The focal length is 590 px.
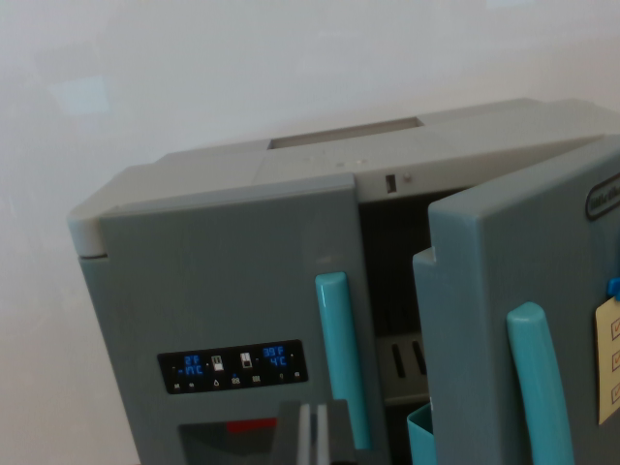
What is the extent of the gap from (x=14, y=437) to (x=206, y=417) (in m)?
0.349

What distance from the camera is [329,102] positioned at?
1.613 ft

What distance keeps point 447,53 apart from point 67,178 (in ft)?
1.098

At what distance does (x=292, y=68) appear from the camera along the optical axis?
48.4 centimetres

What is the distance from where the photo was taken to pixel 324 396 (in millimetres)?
333

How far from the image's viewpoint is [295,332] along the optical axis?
32.1 centimetres

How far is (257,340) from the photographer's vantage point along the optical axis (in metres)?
0.322

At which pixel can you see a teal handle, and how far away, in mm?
[341, 358], 312 mm

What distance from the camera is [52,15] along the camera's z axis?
0.473 meters

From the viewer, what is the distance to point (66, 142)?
50.2 centimetres

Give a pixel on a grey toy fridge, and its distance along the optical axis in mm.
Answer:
(291, 184), 315 mm

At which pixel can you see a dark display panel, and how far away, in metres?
(233, 365), 0.327 metres

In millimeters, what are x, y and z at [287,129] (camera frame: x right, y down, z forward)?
(-23, -93, 499)

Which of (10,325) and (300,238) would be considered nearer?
(300,238)

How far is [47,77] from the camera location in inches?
19.19

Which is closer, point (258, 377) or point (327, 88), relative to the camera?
point (258, 377)

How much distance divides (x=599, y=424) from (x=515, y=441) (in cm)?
8.2

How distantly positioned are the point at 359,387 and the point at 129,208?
156 mm

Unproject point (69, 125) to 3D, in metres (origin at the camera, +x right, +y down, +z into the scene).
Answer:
(-0.204, -0.095, 0.498)

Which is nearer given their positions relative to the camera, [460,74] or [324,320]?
[324,320]
